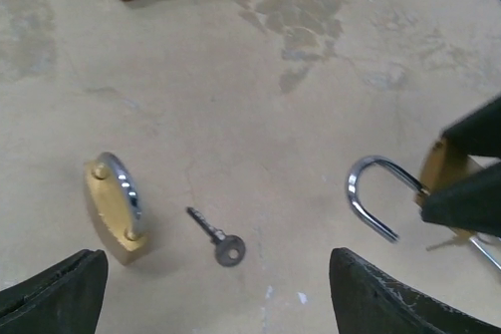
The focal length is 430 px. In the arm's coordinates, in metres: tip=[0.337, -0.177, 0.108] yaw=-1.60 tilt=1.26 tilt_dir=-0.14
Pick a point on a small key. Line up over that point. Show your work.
Small key: at (230, 248)
Where the gripper would land: (169, 300)
Error right in the image: about 0.033 m
Error up in the image: about 0.031 m
Image right, in the arm's axes = (cos(yaw), sin(yaw)) = (cos(-1.60), sin(-1.60)) = (-0.029, -1.000)
Image up, in the arm's axes = (-sin(yaw), cos(yaw)) = (1.000, -0.029)
Move = error right * image right + error up * image up = 0.033 * (-0.029, -1.000) + 0.031 * (1.000, -0.029) = (0.030, -0.034) m
Target = tip + move = (0.337, -0.177) + (0.030, -0.034) = (0.367, -0.211) m
Distance to move = sqrt(0.030^2 + (-0.034)^2) = 0.045 m
Lined up already (within 0.02 m)? 0.045 >= 0.02, so no
